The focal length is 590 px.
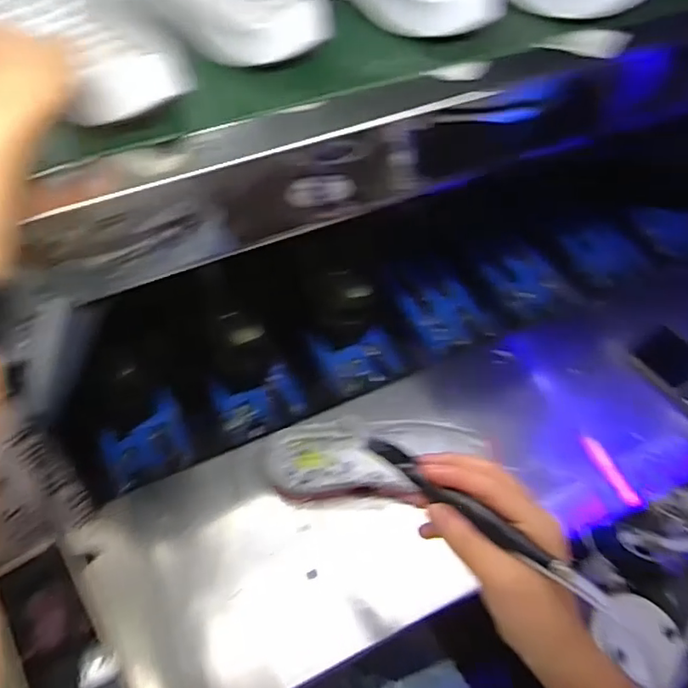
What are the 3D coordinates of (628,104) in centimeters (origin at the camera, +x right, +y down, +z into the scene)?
(44.2, -37.1, 91.8)

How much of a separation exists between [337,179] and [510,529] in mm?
651

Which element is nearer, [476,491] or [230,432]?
[476,491]

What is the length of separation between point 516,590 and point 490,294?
1.855 ft

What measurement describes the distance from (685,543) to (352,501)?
12.22 inches

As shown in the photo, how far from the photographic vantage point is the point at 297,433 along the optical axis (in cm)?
64.6

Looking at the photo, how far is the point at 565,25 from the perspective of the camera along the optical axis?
1.800 ft

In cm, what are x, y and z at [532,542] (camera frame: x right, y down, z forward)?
(11.3, 11.9, 35.4)

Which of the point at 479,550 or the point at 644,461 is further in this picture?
the point at 644,461

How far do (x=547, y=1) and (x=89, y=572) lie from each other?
68.4cm

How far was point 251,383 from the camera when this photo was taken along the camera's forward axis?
76.3 centimetres

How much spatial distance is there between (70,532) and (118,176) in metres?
0.337

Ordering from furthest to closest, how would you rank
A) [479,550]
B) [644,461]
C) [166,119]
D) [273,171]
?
1. [273,171]
2. [644,461]
3. [166,119]
4. [479,550]

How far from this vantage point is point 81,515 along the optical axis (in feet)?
1.888

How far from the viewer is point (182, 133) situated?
46.5 centimetres

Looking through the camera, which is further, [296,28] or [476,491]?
[296,28]

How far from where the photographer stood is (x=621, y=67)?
2.940 feet

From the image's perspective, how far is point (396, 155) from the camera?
2.800ft

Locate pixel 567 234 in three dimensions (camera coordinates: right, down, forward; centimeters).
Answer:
(36.3, -17.8, 96.0)

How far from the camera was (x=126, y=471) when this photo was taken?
687 mm

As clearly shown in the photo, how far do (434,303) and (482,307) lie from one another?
94 mm

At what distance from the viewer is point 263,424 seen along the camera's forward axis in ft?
2.350

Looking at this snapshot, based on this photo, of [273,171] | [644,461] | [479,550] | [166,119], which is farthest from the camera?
[273,171]
